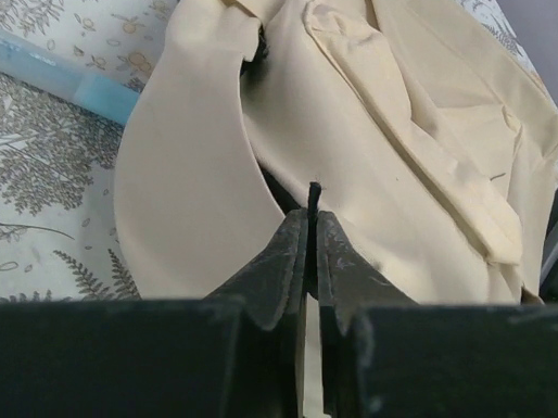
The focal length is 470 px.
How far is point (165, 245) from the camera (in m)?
0.23
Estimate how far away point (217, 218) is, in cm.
22.2
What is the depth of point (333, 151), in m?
0.26
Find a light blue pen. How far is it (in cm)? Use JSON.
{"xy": [33, 64], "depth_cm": 26.6}
